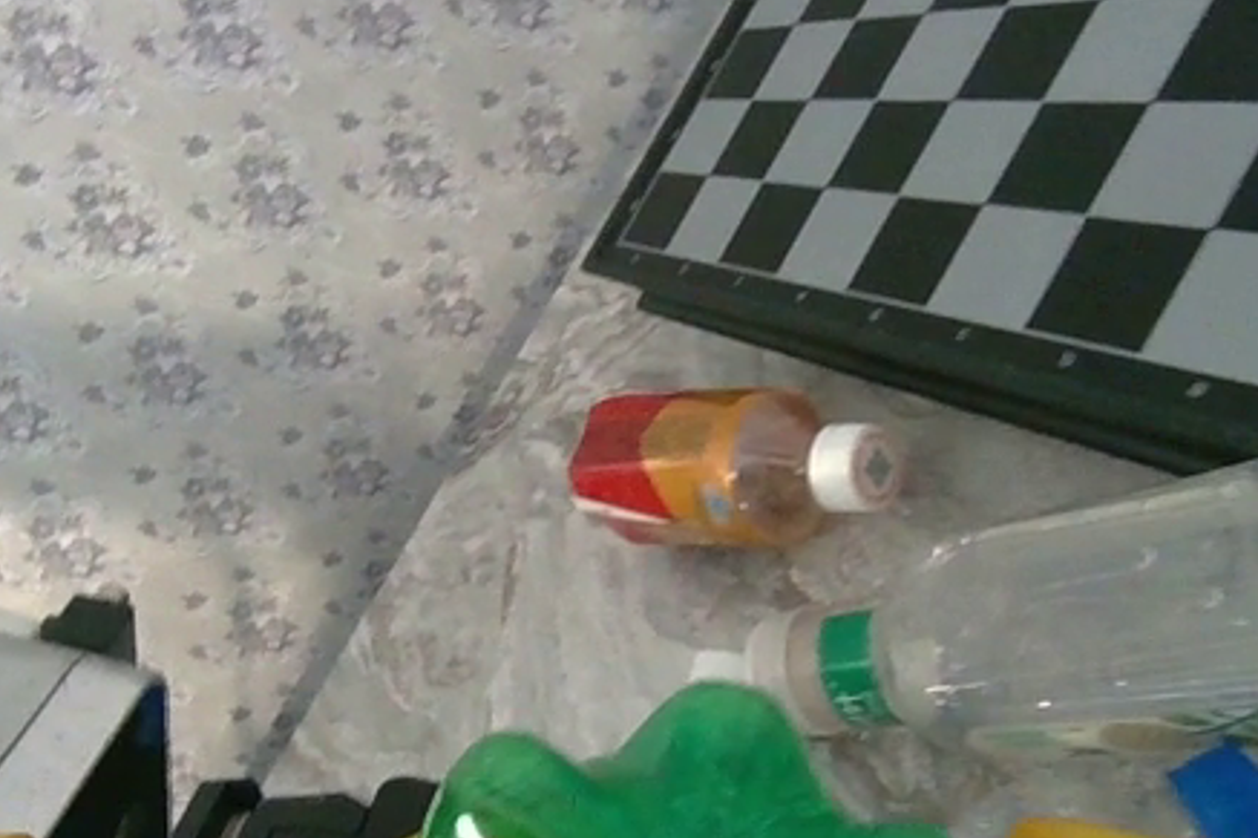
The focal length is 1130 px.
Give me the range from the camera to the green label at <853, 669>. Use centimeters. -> roughly 32.9 cm
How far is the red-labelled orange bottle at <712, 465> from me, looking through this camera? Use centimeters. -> roughly 40.2 cm
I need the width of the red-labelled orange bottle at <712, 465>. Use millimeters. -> roughly 57 mm
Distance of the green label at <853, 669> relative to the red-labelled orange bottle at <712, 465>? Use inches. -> roughly 3.9 in
